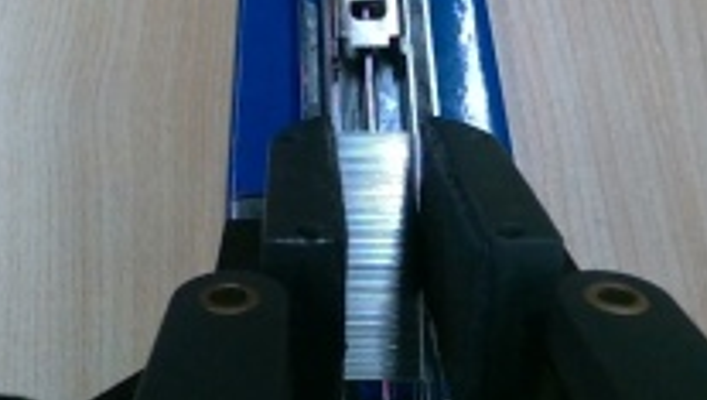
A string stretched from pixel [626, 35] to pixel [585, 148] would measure 2.8 cm.
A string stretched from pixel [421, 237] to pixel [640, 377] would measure 4.1 cm.
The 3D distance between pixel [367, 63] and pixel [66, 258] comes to 7.5 cm.
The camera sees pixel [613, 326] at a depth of 6.8 cm.
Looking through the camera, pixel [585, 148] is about 15.7 cm away.
